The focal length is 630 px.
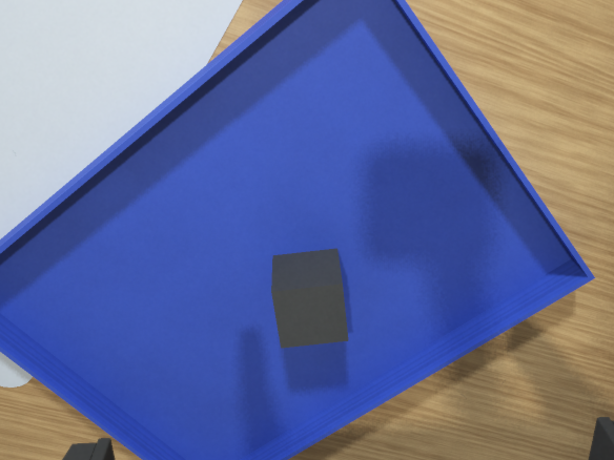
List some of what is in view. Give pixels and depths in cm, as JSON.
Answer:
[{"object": "cube", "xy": [308, 298], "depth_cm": 28.6}, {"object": "tray", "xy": [252, 187], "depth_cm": 29.4}]

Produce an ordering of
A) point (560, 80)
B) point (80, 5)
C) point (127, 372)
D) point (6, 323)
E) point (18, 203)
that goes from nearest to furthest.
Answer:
1. point (80, 5)
2. point (560, 80)
3. point (18, 203)
4. point (6, 323)
5. point (127, 372)

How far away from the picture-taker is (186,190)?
294mm

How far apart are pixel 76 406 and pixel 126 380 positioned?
0.03 meters

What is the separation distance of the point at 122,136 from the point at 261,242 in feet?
0.27

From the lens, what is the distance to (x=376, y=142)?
0.29 meters

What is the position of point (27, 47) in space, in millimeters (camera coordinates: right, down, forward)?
(-117, -76, 265)

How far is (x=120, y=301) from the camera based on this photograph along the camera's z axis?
322 millimetres

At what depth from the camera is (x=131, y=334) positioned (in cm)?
33.2

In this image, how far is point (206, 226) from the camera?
303mm

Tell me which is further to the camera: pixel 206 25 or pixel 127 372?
pixel 127 372

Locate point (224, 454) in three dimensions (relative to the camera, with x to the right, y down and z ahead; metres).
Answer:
(-0.049, 0.132, 0.375)

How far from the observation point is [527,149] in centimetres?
29.3

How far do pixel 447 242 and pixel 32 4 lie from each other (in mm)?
212

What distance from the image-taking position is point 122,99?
276 millimetres

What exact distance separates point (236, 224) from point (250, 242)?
0.039 feet

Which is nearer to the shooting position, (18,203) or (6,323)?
(18,203)

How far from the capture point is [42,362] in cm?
32.7
